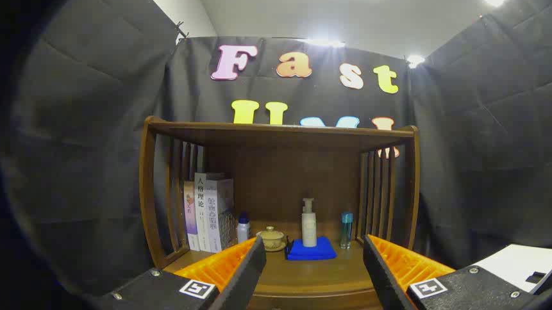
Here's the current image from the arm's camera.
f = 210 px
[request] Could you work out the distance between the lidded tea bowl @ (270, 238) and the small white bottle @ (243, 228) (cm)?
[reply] about 8.7 centimetres
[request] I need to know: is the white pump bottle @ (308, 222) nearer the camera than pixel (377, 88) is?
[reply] yes
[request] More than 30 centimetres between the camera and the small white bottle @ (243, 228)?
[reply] yes
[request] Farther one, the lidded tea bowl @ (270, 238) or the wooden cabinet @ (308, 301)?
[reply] the lidded tea bowl
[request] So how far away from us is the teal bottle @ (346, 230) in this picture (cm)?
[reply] about 59.5 centimetres
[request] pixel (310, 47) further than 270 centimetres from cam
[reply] no
